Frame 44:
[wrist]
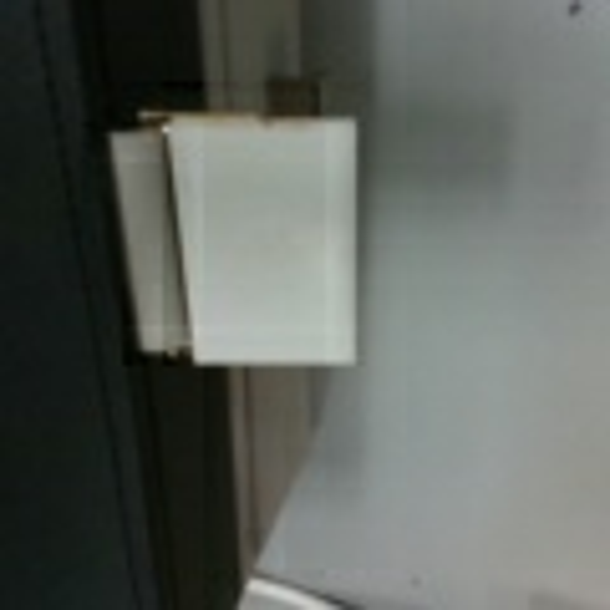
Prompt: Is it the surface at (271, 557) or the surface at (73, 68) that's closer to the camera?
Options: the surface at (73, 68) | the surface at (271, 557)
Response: the surface at (73, 68)

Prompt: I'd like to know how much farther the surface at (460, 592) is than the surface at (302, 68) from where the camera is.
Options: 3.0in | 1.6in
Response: 3.0in

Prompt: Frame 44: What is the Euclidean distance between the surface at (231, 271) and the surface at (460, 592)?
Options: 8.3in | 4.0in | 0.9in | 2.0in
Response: 8.3in

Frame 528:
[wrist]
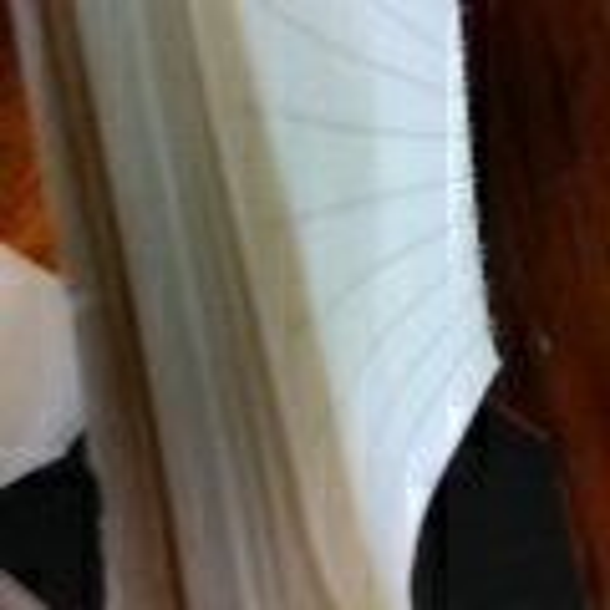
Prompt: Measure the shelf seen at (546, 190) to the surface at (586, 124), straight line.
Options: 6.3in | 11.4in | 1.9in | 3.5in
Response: 1.9in

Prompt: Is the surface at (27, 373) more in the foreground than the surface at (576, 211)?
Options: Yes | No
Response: No

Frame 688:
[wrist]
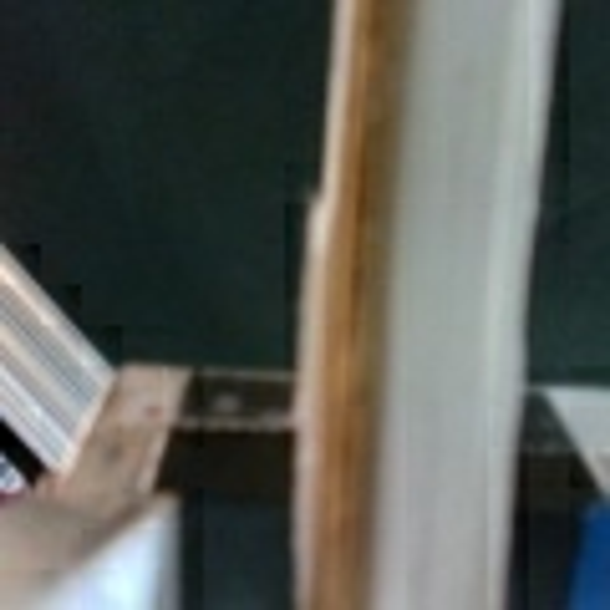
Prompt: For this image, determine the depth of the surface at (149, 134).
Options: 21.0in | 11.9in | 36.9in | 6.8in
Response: 21.0in

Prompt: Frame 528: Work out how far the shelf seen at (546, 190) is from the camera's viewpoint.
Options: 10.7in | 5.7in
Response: 10.7in

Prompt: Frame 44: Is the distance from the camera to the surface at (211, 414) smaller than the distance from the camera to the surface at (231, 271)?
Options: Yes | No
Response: No

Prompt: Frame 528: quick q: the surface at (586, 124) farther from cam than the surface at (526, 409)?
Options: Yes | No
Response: No

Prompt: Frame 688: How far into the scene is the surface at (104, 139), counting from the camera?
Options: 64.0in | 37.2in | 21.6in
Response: 21.6in

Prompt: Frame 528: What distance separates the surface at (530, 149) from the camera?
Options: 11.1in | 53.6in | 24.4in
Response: 11.1in

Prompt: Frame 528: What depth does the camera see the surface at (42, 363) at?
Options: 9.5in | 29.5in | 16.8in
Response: 16.8in

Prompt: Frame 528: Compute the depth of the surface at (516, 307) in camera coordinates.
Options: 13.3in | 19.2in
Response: 13.3in

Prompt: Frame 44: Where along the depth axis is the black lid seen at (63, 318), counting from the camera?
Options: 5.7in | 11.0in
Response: 5.7in

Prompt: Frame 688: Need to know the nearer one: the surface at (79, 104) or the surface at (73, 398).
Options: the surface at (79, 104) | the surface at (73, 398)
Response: the surface at (73, 398)

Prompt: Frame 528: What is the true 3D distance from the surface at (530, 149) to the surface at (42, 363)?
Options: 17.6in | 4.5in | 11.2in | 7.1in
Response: 11.2in

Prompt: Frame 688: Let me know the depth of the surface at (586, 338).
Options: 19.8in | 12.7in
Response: 19.8in

